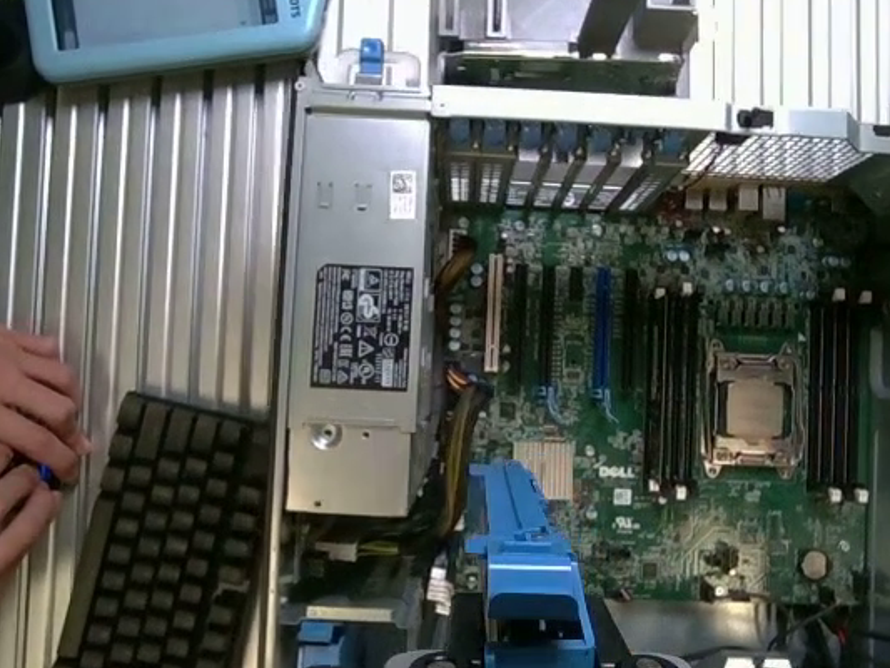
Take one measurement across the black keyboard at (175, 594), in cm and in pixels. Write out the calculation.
Real size ~ 12.7 cm
Endpoints: (76, 569), (248, 613)
Size in pixels = sqrt((248 - 76)**2 + (613 - 569)**2) = 178 px
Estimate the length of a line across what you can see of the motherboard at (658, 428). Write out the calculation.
Real size ~ 29.5 cm
Endpoints: (658, 209), (658, 598)
Size in pixels = 598 - 209 = 389 px
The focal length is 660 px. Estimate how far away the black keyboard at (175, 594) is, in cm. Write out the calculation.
Depth = focal length * real size / size in pixels = 660 * 12.7 / 178 = 47.1 cm
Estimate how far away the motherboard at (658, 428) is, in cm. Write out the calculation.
Depth = focal length * real size / size in pixels = 660 * 29.5 / 389 = 50.1 cm
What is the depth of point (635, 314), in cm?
49.7
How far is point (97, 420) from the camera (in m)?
0.51
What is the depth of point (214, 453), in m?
0.48
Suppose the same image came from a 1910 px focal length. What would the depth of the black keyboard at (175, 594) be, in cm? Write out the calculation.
Depth = focal length * real size / size in pixels = 1910 * 12.7 / 178 = 136.3 cm
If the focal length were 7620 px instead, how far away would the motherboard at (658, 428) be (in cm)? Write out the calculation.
Depth = focal length * real size / size in pixels = 7620 * 29.5 / 389 = 577.9 cm
